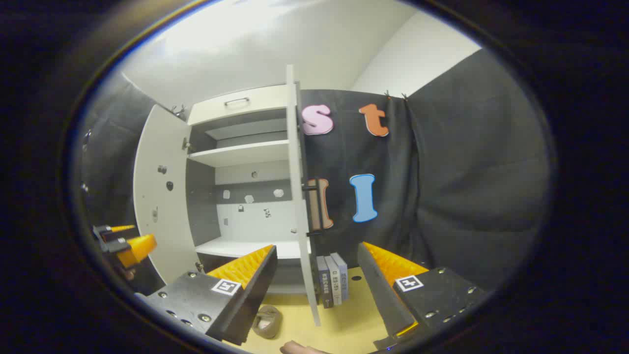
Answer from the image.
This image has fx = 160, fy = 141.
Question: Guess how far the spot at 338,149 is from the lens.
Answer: 90.2 cm

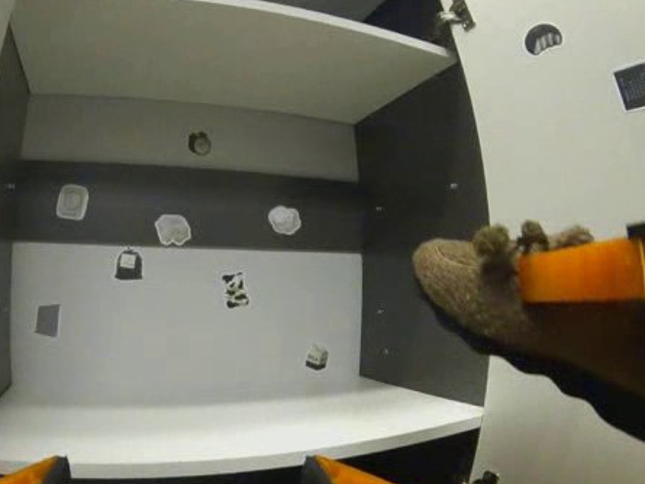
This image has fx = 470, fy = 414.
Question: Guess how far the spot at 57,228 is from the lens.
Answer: 48.4 cm

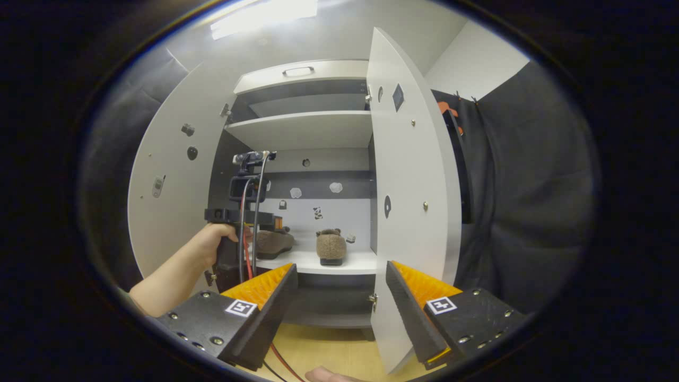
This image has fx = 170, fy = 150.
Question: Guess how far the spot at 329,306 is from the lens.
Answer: 42.2 cm

